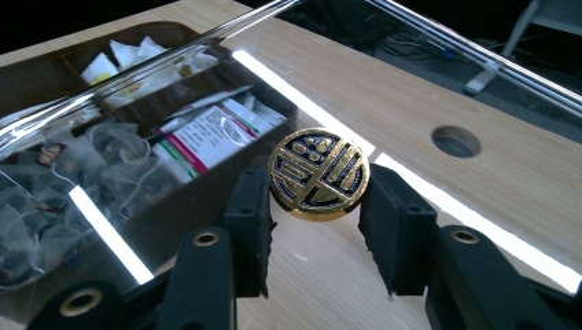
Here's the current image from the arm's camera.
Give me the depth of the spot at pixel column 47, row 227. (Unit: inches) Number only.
7.2
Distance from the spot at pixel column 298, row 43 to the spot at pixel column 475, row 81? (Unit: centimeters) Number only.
145.2
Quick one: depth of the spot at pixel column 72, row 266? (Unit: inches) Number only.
6.4
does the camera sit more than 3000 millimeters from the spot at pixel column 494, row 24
no
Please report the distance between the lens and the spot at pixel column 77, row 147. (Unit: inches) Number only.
8.7
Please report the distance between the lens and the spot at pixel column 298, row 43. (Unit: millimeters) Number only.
459
